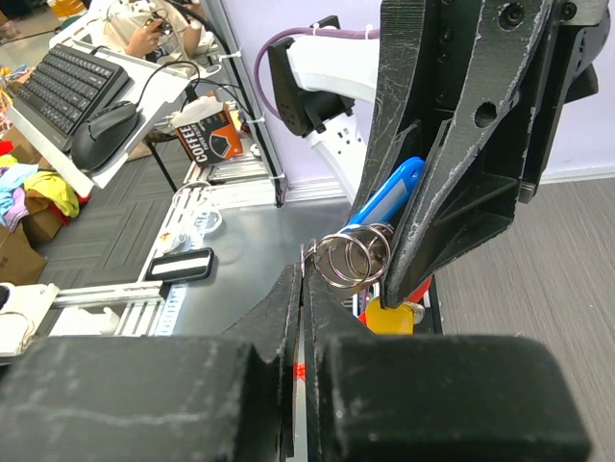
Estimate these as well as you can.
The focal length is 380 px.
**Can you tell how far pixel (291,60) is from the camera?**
Around 42.2cm.

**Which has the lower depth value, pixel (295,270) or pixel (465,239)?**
Pixel (295,270).

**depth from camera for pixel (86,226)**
Around 234.4cm.

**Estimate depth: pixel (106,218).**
Around 235.0cm.

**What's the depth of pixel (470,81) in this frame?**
Around 14.1cm.

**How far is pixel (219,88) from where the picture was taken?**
Around 69.1cm.

